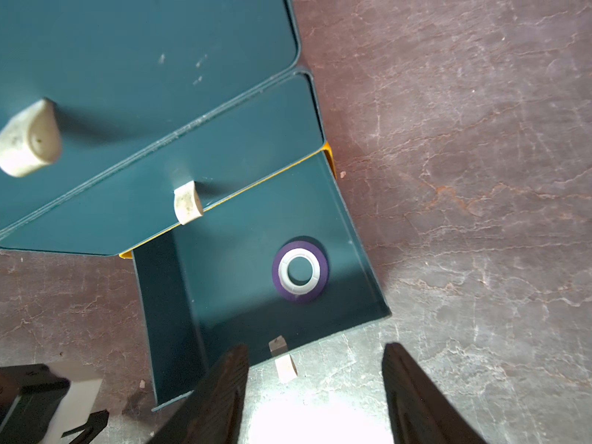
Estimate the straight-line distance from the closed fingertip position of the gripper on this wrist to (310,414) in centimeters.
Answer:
16.7

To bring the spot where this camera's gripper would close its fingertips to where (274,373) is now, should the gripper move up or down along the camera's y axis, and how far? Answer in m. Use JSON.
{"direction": "down", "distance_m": 0.083}

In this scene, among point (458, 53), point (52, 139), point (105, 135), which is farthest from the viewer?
point (458, 53)

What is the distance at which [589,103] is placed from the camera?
0.21 m

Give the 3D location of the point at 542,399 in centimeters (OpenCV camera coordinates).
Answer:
(19.0, 12.7, 18.2)

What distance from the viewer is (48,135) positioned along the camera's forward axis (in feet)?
0.28

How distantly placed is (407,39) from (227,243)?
28.6cm

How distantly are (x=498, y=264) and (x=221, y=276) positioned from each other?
0.848ft

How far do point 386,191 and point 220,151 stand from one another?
0.17 metres

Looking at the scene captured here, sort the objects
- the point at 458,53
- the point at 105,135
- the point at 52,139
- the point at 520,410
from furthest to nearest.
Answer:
1. the point at 458,53
2. the point at 520,410
3. the point at 105,135
4. the point at 52,139

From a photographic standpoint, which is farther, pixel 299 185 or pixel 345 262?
pixel 299 185

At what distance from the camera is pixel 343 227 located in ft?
0.79

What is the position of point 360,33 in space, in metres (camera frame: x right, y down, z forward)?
(0.076, -0.204, 0.282)

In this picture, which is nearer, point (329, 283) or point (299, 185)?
point (329, 283)

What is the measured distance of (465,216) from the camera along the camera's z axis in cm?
21.8

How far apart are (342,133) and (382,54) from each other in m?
0.10

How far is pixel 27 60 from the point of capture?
7.7cm

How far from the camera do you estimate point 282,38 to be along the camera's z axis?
3.78 inches

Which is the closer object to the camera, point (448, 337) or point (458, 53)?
point (448, 337)

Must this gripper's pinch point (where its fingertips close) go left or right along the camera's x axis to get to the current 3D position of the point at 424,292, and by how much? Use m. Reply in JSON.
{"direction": "right", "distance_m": 0.108}

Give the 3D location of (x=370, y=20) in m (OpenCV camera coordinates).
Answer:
(0.088, -0.219, 0.281)

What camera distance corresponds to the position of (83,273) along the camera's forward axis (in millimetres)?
314

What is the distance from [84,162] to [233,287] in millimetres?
169

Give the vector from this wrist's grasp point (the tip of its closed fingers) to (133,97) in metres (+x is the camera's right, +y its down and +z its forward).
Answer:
(-0.068, -0.093, 0.002)

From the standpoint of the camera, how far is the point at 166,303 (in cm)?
23.6

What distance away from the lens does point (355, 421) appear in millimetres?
212
